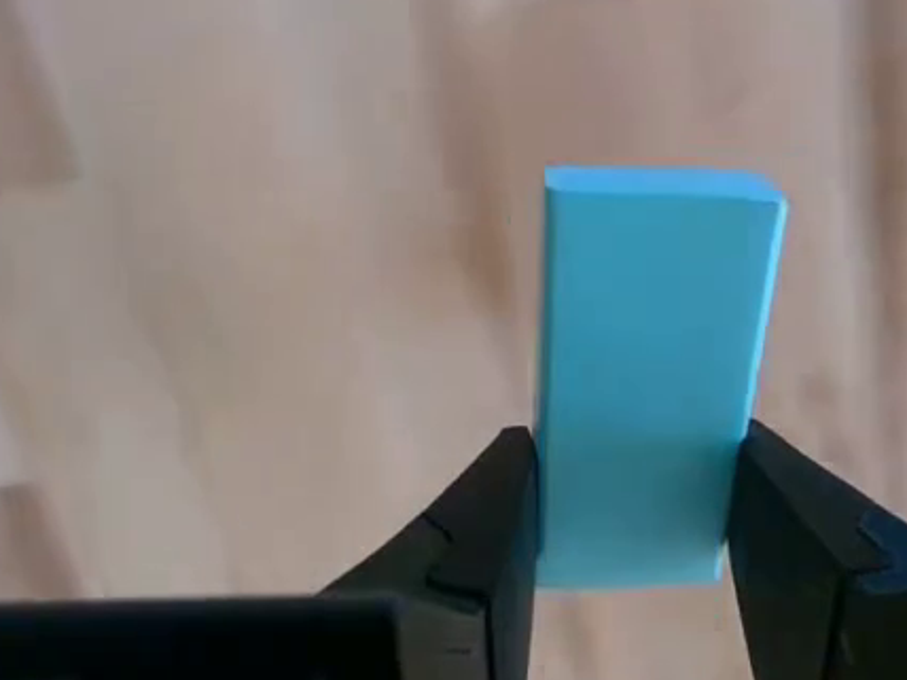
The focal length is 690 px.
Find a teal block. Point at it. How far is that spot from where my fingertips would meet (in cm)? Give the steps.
Where the fingertips would meet: at (625, 454), depth ≈ 10.9 cm
Teal block: at (660, 231), depth ≈ 8.3 cm
Ahead = object depth - fingertip depth = 8.3 - 10.9 = -2.6 cm
Right of the fingertips ≈ 0.2 cm
Down from the fingertips ≈ -3.1 cm
Straight-line distance = √(ahead² + right² + down²) = √((-2.6)² + 0.2² + (-3.1)²) = 4.1 cm
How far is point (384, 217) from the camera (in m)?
0.161
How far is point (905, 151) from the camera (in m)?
0.168
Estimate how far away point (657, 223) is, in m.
0.082
